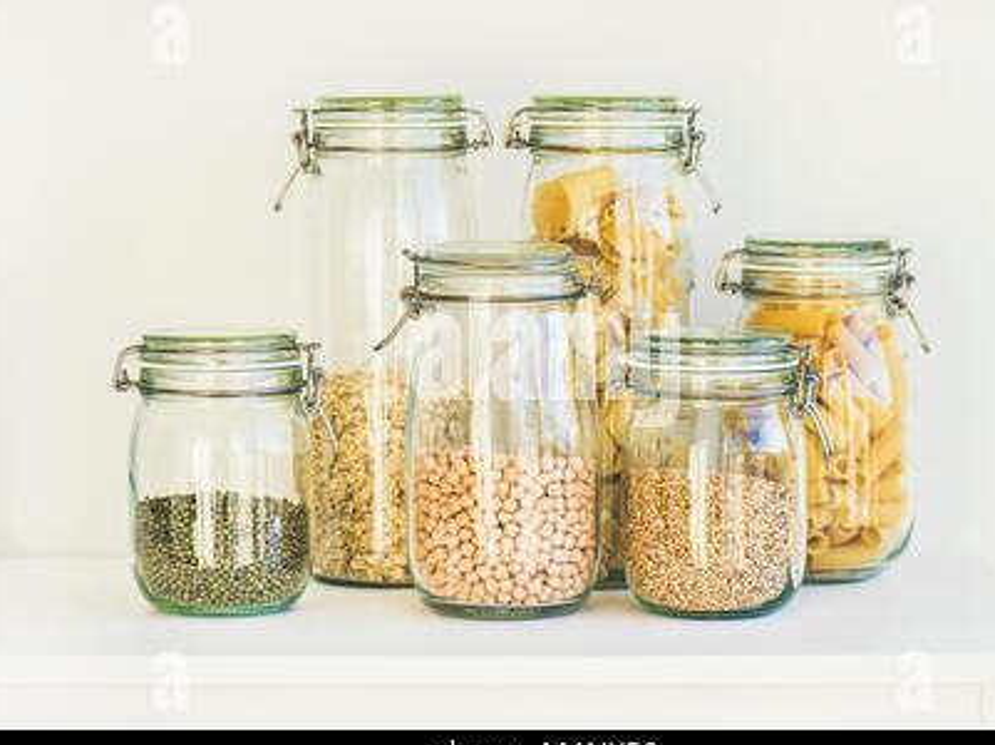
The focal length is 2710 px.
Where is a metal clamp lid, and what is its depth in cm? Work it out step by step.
Location: (420, 296)
Edge pixels: (405, 304), (604, 281)
Size in the image = sqrt((604 - 405)^2 + (304 - 281)^2) = 200 px
Real size: about 10.6 cm
Depth = focal length * real size / size in the image = 2710 * 10.6 / 200 = 143.6 cm
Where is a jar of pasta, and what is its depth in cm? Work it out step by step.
Location: (616, 227)
Edge pixels: (606, 98), (621, 584)
Size in the image = sqrt((621 - 606)^2 + (584 - 98)^2) = 486 px
Real size: about 26.8 cm
Depth = focal length * real size / size in the image = 2710 * 26.8 / 486 = 149.4 cm
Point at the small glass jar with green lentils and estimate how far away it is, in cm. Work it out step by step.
Location: (222, 468)
Edge pixels: (219, 334), (222, 614)
Size in the image = sqrt((222 - 219)^2 + (614 - 334)^2) = 280 px
Real size: about 15.0 cm
Depth = focal length * real size / size in the image = 2710 * 15.0 / 280 = 145.2 cm
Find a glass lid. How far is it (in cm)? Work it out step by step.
Location: (217, 363)
Edge pixels: (115, 366), (311, 361)
Size in the image = sqrt((311 - 115)^2 + (366 - 361)^2) = 196 px
Real size: about 10.5 cm
Depth = focal length * real size / size in the image = 2710 * 10.5 / 196 = 145.2 cm
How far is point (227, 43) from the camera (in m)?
1.61
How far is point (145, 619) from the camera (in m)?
1.46
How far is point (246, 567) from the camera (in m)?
1.44
